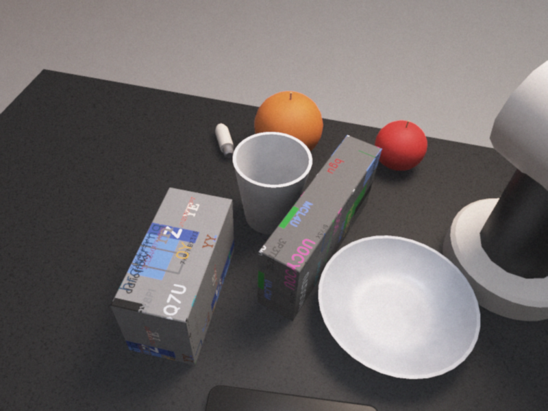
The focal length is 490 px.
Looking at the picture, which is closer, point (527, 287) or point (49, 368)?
point (49, 368)

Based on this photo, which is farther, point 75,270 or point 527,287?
point 75,270

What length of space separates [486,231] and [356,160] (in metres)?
0.148

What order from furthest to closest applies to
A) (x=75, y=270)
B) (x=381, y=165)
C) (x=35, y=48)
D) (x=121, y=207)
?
(x=35, y=48), (x=381, y=165), (x=121, y=207), (x=75, y=270)

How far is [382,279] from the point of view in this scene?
50.0 centimetres

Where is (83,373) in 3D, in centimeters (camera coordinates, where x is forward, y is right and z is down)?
(42.9, -16.8, 14.8)

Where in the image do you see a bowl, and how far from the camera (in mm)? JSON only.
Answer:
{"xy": [399, 307], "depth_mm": 480}

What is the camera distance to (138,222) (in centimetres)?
54.1

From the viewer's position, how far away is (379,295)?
0.487 meters

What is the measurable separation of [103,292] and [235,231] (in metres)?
0.149

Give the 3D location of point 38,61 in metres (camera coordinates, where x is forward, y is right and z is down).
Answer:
(1.790, -0.867, -0.531)

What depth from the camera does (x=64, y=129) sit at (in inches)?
25.13

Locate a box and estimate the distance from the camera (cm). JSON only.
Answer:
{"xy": [316, 227], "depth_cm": 43.5}

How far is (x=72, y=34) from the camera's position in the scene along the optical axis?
191.7 centimetres

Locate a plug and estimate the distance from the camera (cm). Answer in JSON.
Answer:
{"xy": [225, 140], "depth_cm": 61.0}

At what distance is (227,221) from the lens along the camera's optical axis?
458mm

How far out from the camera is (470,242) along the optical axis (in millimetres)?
497

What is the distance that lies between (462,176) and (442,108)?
118.2 centimetres

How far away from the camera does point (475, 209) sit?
526 mm

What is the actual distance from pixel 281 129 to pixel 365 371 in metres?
0.277

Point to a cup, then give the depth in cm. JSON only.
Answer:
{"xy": [270, 168], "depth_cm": 54.2}
